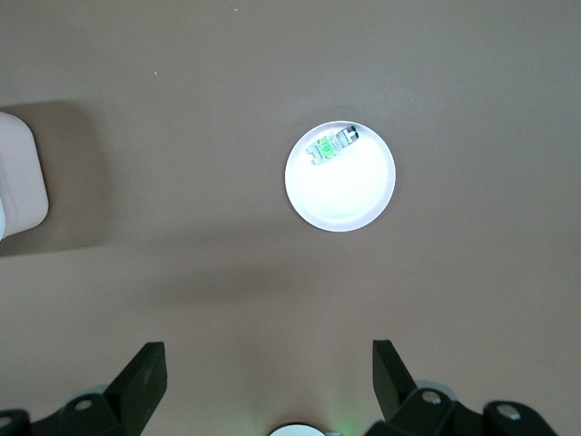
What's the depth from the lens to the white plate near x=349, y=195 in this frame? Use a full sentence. The camera is separated from the white plate near x=349, y=195 by 605 mm.
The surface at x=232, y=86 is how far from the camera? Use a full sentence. The distance from the camera to the surface at x=232, y=86 is 585 mm.
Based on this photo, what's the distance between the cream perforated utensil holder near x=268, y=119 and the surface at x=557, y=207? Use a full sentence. I can't spot any cream perforated utensil holder.
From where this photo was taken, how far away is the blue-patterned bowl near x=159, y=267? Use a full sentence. This image doesn't seem to have a blue-patterned bowl in it.
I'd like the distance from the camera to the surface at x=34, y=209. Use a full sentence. The surface at x=34, y=209 lies at roughly 575 mm from the camera.
